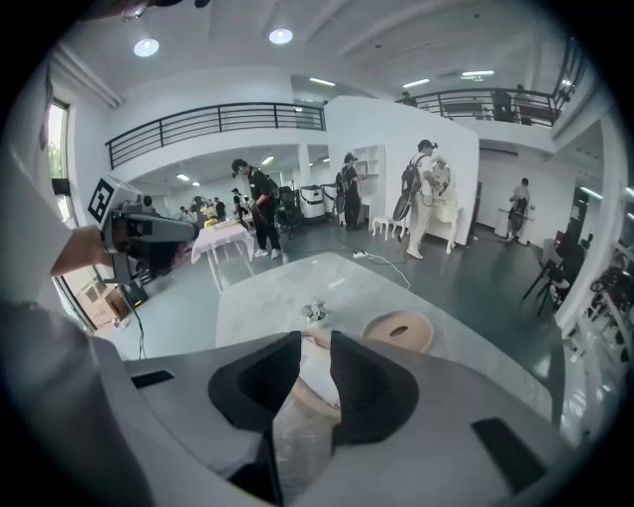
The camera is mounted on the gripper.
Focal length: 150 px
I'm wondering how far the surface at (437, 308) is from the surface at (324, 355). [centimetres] 42 cm
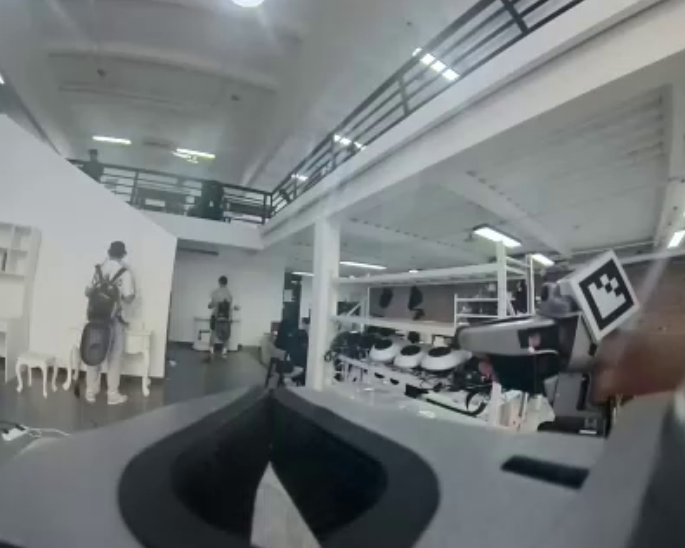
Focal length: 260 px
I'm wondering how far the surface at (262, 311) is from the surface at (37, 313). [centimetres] 438 cm
